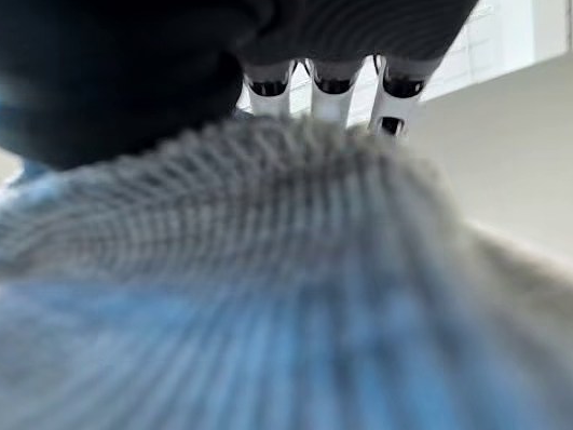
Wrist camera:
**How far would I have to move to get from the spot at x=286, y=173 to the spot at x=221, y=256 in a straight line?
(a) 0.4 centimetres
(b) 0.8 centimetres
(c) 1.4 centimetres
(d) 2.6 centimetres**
d

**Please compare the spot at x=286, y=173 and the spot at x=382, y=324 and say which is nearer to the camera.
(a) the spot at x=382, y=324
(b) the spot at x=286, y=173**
a

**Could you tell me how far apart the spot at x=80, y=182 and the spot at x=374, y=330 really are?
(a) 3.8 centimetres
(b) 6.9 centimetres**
b

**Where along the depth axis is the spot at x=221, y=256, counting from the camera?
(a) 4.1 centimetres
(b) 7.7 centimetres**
b

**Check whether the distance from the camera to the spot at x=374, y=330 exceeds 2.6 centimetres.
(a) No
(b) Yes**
b

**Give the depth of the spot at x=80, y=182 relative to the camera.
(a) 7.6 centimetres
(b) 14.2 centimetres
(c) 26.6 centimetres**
a

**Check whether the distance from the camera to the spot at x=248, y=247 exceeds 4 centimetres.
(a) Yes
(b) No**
a

